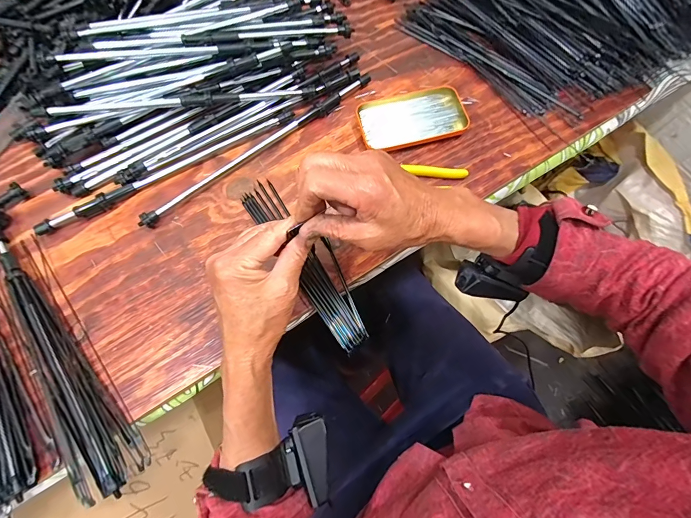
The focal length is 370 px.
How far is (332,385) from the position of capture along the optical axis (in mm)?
600

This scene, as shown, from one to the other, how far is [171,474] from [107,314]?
332 mm

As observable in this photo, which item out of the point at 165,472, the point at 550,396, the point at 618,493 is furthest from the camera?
the point at 550,396

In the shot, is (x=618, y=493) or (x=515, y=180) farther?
(x=515, y=180)

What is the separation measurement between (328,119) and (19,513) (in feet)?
2.288

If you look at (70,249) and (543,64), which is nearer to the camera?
(70,249)

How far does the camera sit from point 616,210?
0.801m

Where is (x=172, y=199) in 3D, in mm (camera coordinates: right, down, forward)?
(-221, -77, 475)

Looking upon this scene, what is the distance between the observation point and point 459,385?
537mm

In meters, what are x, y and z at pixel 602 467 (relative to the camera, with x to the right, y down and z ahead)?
(0.168, 0.135, 0.242)

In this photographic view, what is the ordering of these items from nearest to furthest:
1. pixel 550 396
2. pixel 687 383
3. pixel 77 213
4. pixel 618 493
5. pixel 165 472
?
pixel 618 493, pixel 687 383, pixel 77 213, pixel 165 472, pixel 550 396

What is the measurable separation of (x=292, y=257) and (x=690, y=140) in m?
0.865

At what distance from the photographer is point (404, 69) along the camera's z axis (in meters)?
0.534

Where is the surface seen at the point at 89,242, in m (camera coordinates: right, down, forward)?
(-0.310, -0.021, 0.457)

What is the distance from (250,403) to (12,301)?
329 mm

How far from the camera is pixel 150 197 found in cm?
47.1

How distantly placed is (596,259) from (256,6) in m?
0.529

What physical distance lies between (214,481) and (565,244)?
0.347 m

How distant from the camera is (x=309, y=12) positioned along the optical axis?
0.514m

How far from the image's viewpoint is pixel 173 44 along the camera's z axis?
1.578ft

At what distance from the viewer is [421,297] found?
640 mm

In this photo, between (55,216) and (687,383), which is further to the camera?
(55,216)

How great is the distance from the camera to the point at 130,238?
0.457m
